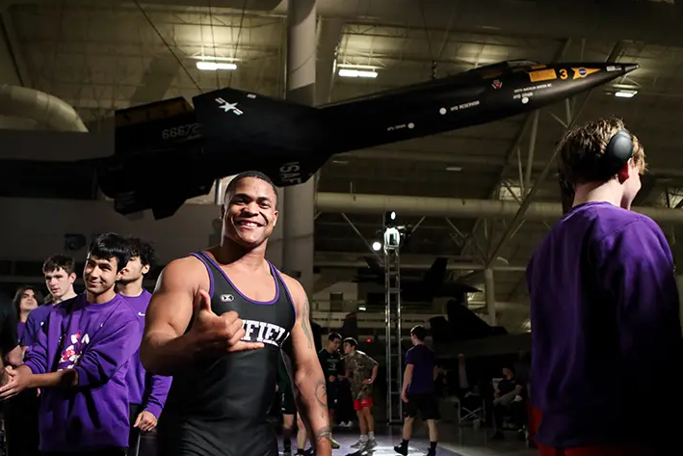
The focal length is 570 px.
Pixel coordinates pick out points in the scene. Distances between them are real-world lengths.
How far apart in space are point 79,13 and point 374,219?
13.0 m

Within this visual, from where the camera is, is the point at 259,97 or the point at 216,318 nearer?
the point at 216,318

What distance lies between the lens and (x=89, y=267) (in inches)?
117

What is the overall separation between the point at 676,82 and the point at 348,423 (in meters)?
14.3

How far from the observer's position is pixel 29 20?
49.7ft

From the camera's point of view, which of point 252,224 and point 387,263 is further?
point 387,263

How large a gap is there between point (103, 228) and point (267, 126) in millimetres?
4222

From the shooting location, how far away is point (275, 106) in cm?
971

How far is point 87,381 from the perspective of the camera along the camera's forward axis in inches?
107

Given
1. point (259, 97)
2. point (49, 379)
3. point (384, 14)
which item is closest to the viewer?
point (49, 379)

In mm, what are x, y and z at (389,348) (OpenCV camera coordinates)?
(767, 1931, 9221)

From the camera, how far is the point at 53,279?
3875 millimetres

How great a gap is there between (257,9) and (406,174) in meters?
11.2

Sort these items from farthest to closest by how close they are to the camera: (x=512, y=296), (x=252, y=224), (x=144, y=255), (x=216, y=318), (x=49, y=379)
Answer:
1. (x=512, y=296)
2. (x=144, y=255)
3. (x=49, y=379)
4. (x=252, y=224)
5. (x=216, y=318)

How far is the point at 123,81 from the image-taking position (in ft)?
56.0

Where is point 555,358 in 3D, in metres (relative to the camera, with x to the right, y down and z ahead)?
(0.55, 0.34, 1.51)

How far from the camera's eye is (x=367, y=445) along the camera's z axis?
833 cm

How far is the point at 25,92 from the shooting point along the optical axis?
12882mm

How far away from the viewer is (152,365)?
1714 mm

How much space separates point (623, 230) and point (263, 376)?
1.19 m

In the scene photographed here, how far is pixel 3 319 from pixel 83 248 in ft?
26.2

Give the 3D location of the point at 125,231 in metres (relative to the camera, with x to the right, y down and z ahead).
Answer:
(-4.34, 0.08, 11.26)

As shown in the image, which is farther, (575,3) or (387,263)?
(575,3)
